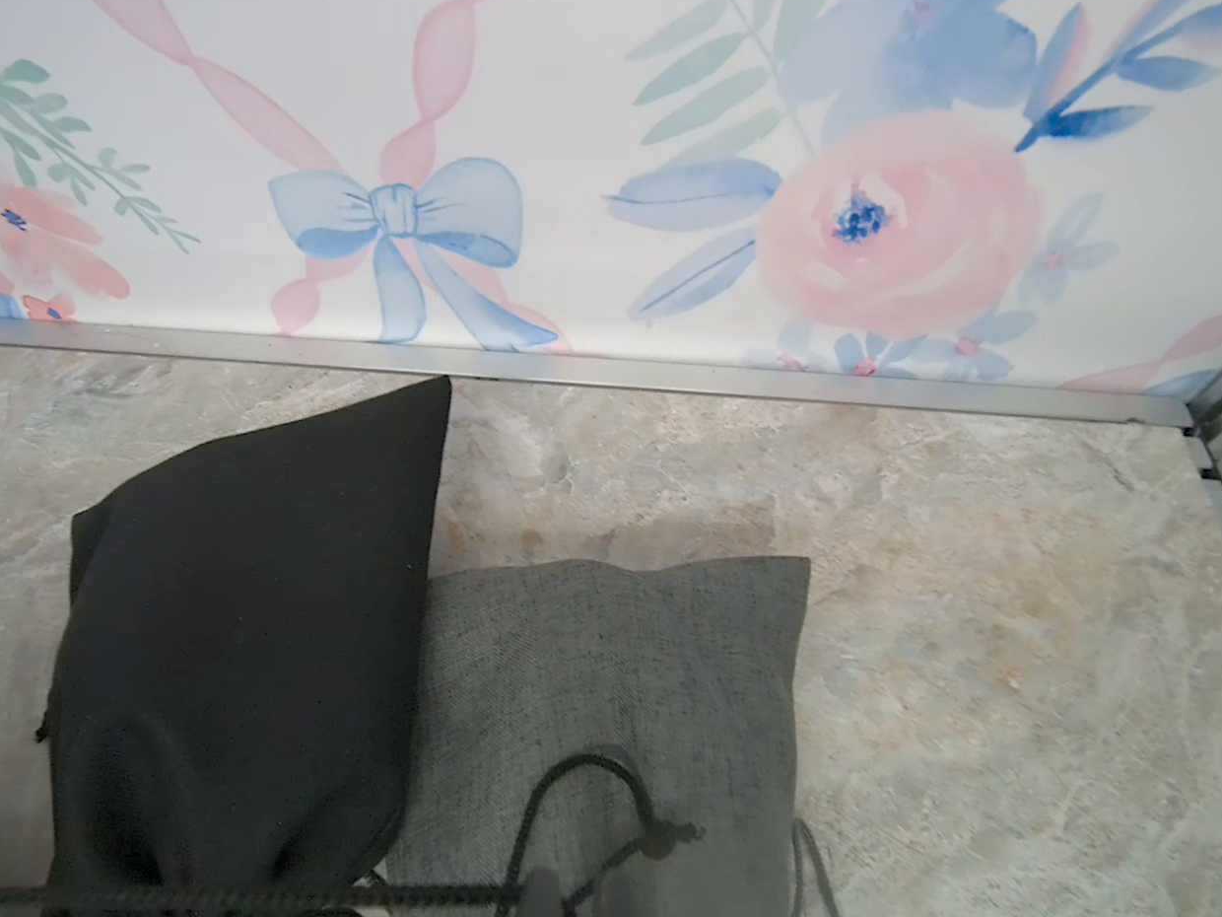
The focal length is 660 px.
Prompt: teleop here, will the black drawstring pouch seen at (238, 651) fit between the pads at 30 centimetres open?
Response: Yes.

Prompt: What's the z-distance of the black drawstring pouch seen at (238, 651) from the camera?
Response: 24.0 centimetres.

